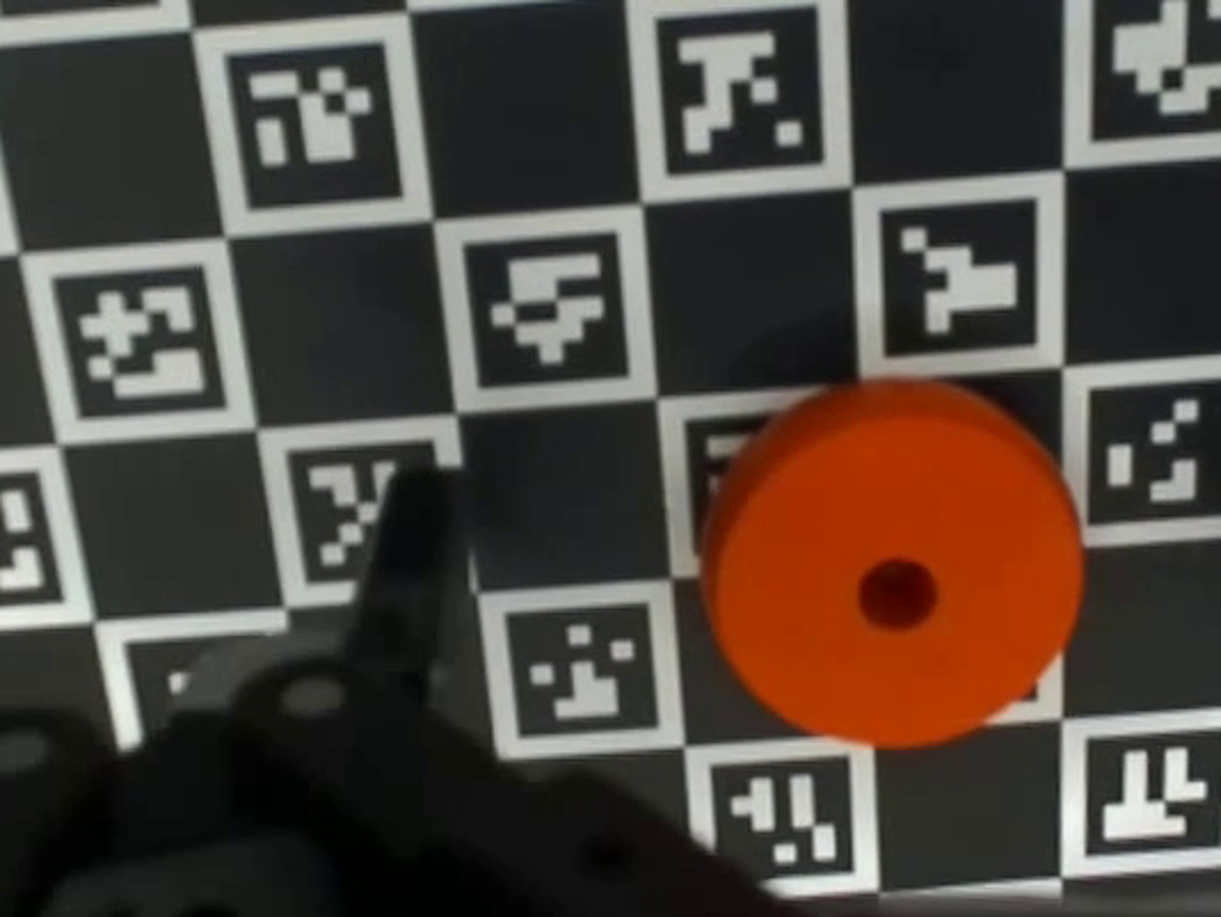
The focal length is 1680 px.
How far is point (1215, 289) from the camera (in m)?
0.163
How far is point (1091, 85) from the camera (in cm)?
15.7
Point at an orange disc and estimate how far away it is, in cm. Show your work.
Location: (890, 531)
Edges: (703, 562), (1082, 562)
Apparent size = 1082 - 703 = 379 px
True size ≈ 3.6 cm
Depth = focal length · true size / apparent size = 1680 · 3.6 / 379 = 16.0 cm
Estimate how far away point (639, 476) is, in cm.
16.9
